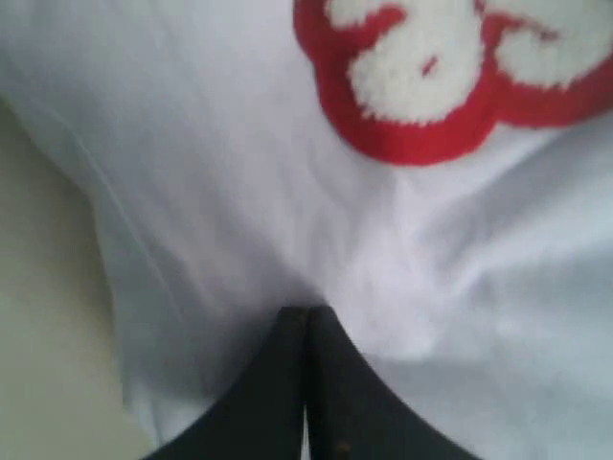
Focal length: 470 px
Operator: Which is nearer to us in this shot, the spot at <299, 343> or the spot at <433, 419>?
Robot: The spot at <299, 343>
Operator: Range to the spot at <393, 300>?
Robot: 12.7 centimeters
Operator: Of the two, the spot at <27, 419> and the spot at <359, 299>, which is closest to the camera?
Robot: The spot at <359, 299>
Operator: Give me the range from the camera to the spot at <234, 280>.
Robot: 12.5 centimeters
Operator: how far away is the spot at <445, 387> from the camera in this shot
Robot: 13.3 centimeters
